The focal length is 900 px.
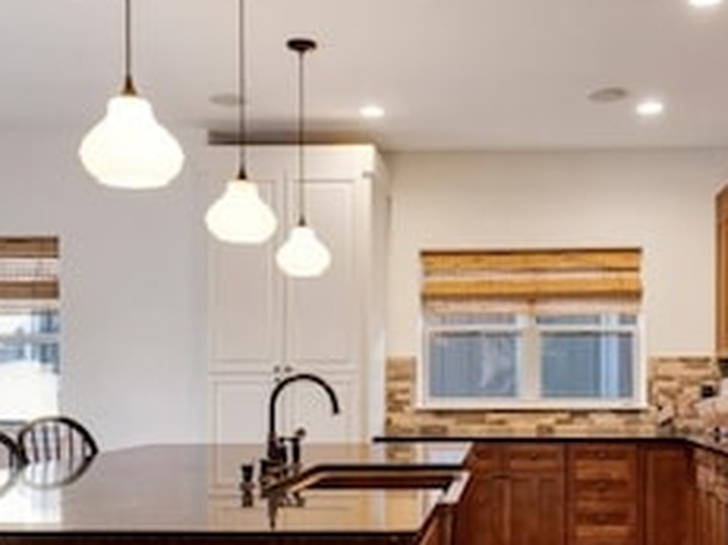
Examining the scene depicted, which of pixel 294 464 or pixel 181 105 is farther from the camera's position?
pixel 181 105

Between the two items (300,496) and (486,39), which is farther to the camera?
(486,39)

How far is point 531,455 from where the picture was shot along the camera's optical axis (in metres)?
4.99

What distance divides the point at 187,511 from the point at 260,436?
340 centimetres

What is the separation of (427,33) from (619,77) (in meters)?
1.04

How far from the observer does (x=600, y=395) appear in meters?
5.65

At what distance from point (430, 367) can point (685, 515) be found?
1.89m

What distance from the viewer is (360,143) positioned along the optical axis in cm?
559

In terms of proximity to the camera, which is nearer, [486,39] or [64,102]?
[486,39]

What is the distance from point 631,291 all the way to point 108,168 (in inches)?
153

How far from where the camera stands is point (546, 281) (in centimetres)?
570

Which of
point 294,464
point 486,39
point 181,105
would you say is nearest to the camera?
point 294,464

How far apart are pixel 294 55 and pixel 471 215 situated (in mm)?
1879

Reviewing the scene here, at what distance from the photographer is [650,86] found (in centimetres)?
450

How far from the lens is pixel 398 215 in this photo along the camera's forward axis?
5.92 meters

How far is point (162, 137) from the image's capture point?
2.49m

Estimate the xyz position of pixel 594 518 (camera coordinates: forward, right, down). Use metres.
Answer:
(4.86, 1.31, 1.39)

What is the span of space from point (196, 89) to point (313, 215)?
0.90m

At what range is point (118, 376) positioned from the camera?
5.69 meters

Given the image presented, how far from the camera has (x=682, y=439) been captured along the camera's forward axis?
15.6ft

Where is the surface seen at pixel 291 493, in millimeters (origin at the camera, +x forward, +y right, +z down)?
(2219, -171, 551)

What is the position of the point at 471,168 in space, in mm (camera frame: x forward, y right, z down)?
(5861, 714, -637)

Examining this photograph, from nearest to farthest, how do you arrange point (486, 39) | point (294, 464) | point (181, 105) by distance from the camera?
point (294, 464) < point (486, 39) < point (181, 105)
